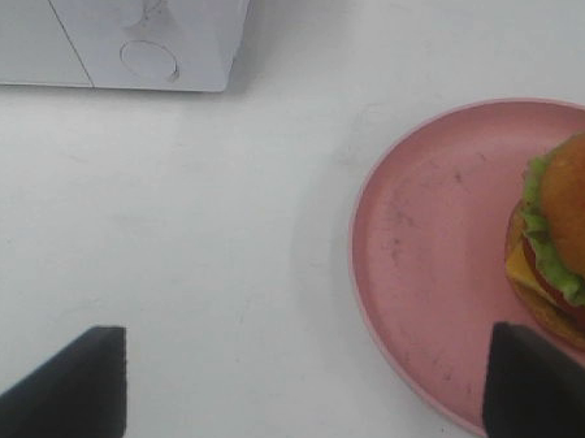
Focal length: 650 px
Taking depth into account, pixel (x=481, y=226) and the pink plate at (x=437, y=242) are 29 mm apart.
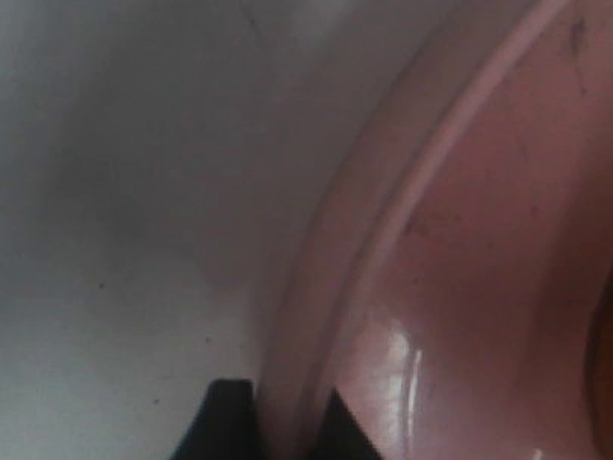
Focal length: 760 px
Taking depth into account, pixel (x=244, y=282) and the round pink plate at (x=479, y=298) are 53 mm apart.
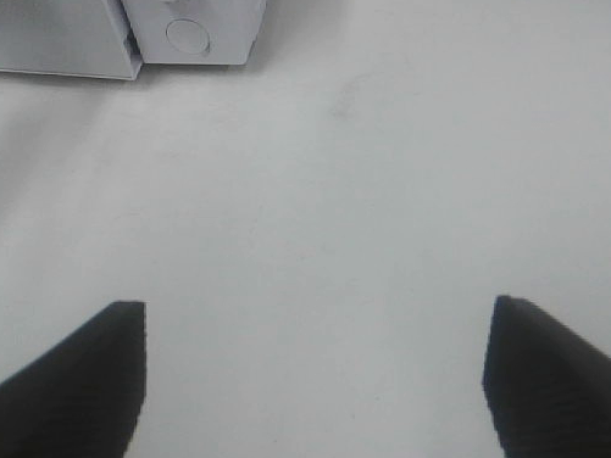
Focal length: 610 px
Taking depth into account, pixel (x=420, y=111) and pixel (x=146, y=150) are 224 mm apart.
